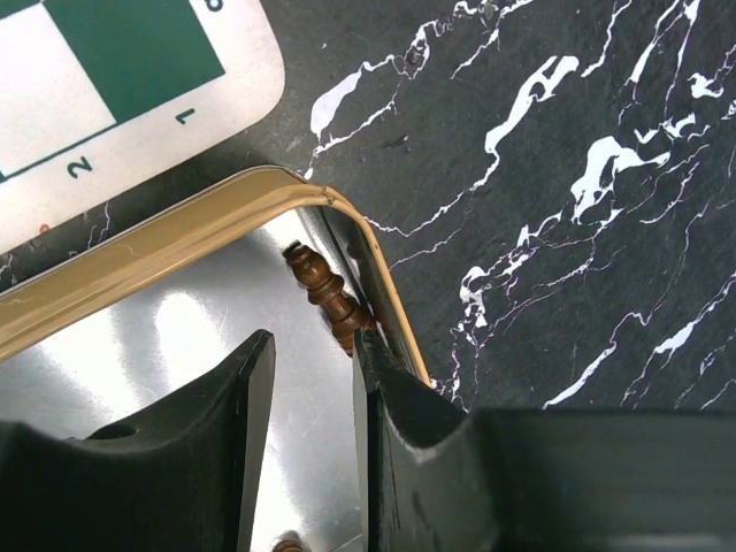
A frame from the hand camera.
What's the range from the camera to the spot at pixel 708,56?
~232 mm
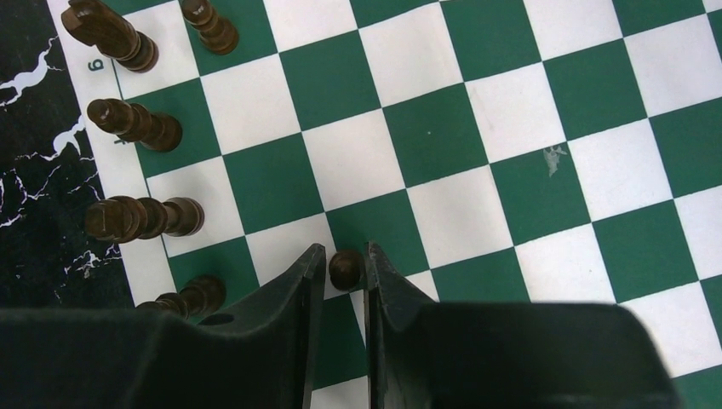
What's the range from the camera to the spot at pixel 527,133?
~160 mm
